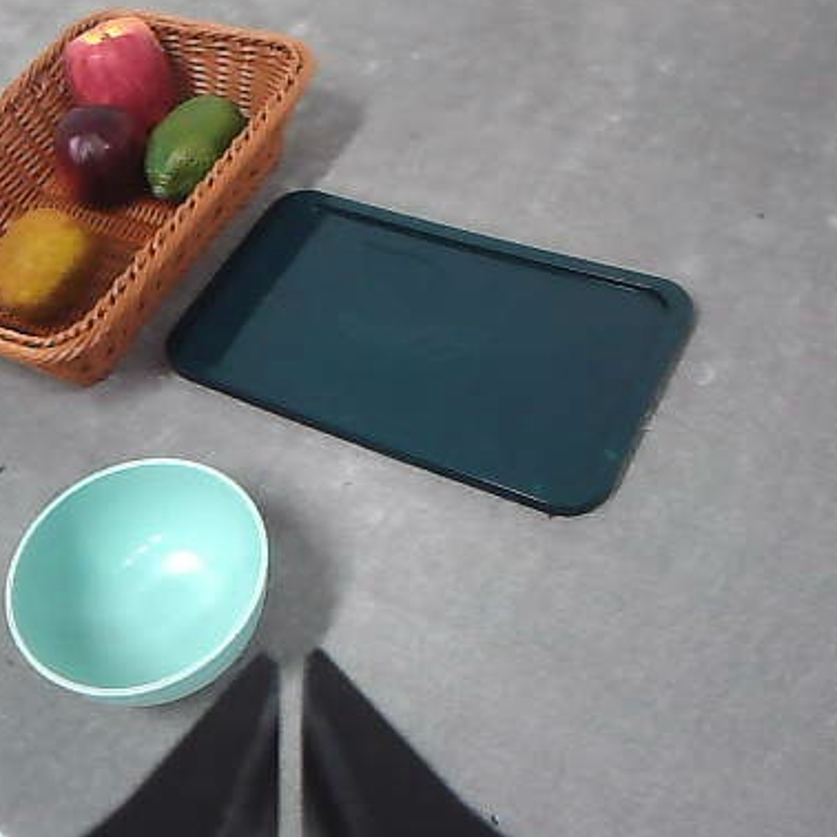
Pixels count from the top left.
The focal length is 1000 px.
(1) Would the NumPy slice img[:, :img.shape[1] // 2] include the green fruit at (202, 127)?
Solution: yes
(2) When grasped by the same hand, would the mint-green bowl at (138, 576) stick out less far from the fingers than the red fruit at (118, 63)?
Solution: no
(3) If you counted objects on each side of the photo's vertical midline, which side's count, right or left, would include the green fruit at (202, 127)?
Solution: left
(4) Compared with the mint-green bowl at (138, 576), is the red fruit at (118, 63) the object that calls for a narrower grip from the robot hand?
Solution: yes
